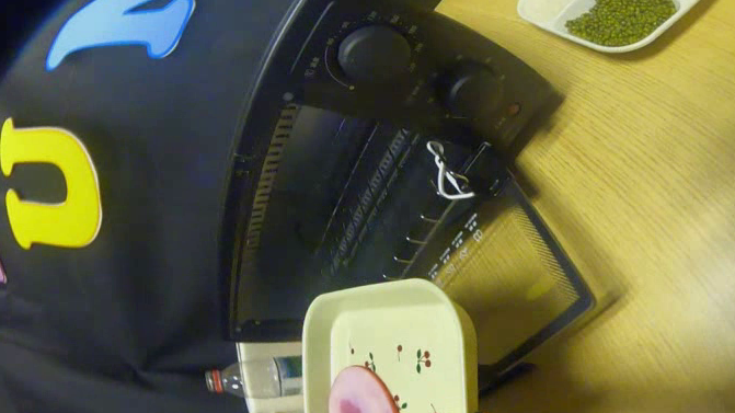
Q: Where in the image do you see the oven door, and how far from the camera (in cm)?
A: (506, 274), 20 cm
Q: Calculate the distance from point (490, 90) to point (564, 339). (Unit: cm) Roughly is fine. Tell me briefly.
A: The vector from point (490, 90) to point (564, 339) has a length of 18 cm.
